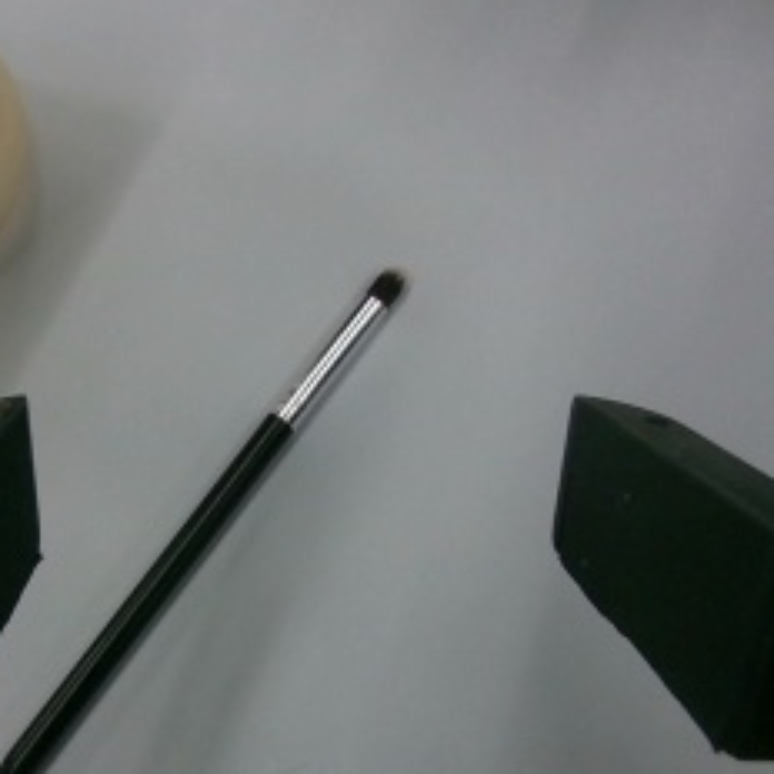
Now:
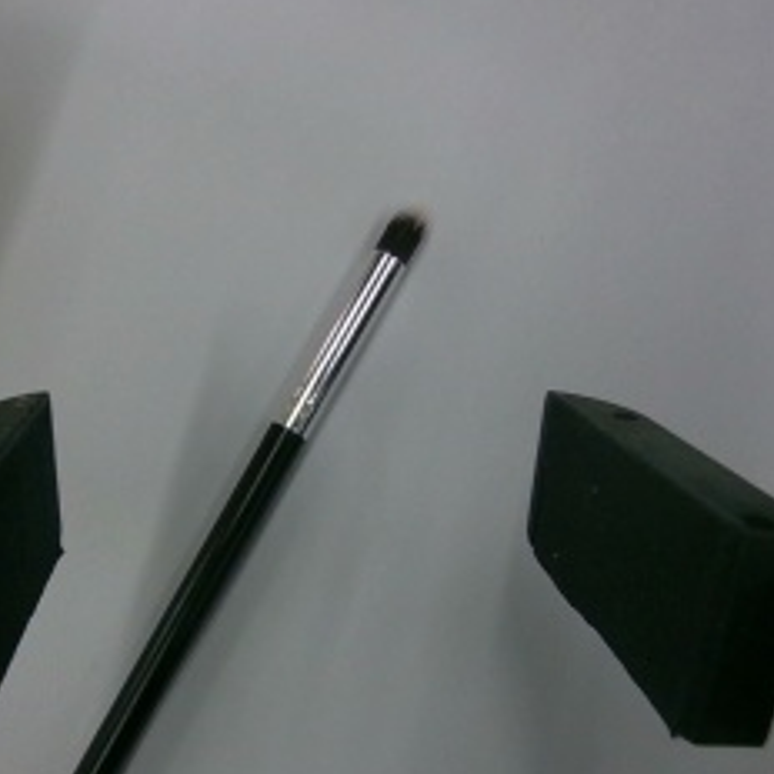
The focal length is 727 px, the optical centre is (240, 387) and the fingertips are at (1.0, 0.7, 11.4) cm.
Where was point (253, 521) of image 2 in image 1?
[221, 518]
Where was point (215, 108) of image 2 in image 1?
[254, 182]
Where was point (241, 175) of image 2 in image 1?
[268, 231]
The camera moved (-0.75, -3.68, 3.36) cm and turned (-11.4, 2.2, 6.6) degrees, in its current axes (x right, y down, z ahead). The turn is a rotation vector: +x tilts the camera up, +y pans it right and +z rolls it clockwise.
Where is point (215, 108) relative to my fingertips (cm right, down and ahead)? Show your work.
Same point in image 1: (254, 182)
Lens distortion: small
Without the rotation = (254, 182) rotated by (11.4, -2.2, -6.6) degrees = (192, 16)
Disparity in y = 16 − 108 = -92 px
Pixels from centre = 16 − 387 = -371 px
Depth = (focal length × move down − pixels from centre × move ahead) / disparity = (727 × (-3.68) − (-371) × 3.36) / (-92) = (-2675.36 − (-1246.56)) / (-92) = -1428.8 / (-92) = 15.5 cm
Right of the camera = (x − centre x) × depth / focal length = (215 − 240) × 15.5 / 727 = -0.5 cm
Down from the camera = (y − centre y) × depth / focal length = (108 − 387) × 15.5 / 727 = -5.9 cm
From the fingertips = (right, down, depth) − fingertips = (-0.5, -5.9, 15.5) − (1.0, 0.7, 11.4) = (-1.5, -6.6, 4.1) cm
Between the fingers? no
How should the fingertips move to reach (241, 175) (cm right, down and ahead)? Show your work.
Same point in image 1: (268, 231)
Lens distortion: small
Without the rotation = (268, 231) rotated by (11.4, -2.2, -6.6) degrees = (213, 70)
Disparity in y = 70 − 175 = -105 px
Pixels from centre = 70 − 387 = -317 px
Depth = (focal length × move down − pixels from centre × move ahead) / disparity = (727 × (-3.68) − (-317) × 3.36) / (-105) = (-2675.36 − (-1065.12)) / (-105) = -1610.24 / (-105) = 15.3 cm
Right of the camera = (x − centre x) × depth / focal length = (241 − 240) × 15.3 / 727 = 0.0 cm
Down from the camera = (y − centre y) × depth / focal length = (175 − 387) × 15.3 / 727 = -4.5 cm
From the fingertips = (right, down, depth) − fingertips = (0.0, -4.5, 15.3) − (1.0, 0.7, 11.4) = (-1.0, -5.2, 3.9) cm
Between the fingers? no
